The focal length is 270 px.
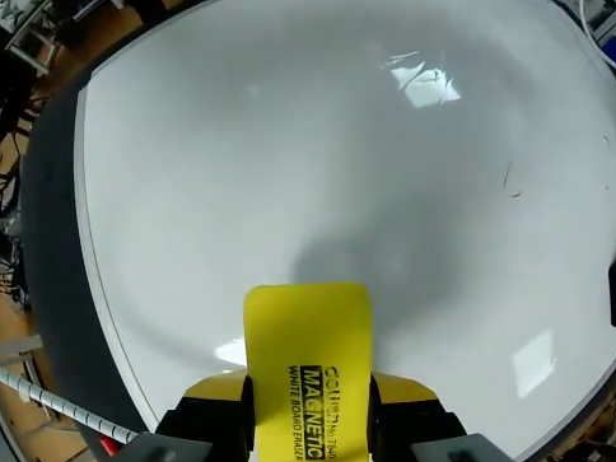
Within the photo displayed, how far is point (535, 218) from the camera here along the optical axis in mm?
157

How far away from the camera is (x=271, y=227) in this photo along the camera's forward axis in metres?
0.168

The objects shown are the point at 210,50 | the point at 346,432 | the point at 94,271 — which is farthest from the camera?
the point at 210,50

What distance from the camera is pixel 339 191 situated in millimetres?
169

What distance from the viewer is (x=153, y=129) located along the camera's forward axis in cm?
18.8

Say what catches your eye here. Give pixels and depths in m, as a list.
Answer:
- board (317, 139): 0.175 m
- eraser (307, 387): 0.082 m

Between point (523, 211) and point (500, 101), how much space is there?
0.102 meters

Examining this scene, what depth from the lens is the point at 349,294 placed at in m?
0.092

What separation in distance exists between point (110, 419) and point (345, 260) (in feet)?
0.886

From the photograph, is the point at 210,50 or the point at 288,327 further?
the point at 210,50

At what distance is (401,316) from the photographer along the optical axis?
155mm

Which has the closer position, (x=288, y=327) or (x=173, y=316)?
(x=288, y=327)

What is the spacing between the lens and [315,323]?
0.292ft

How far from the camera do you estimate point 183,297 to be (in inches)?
6.54

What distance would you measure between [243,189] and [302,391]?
0.130 meters

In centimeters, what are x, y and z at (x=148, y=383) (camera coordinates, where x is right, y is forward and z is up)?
(-12.8, 15.9, -11.6)

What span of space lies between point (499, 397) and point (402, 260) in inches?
5.66

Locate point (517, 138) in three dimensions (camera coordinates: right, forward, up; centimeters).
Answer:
(17.5, 16.6, 8.5)
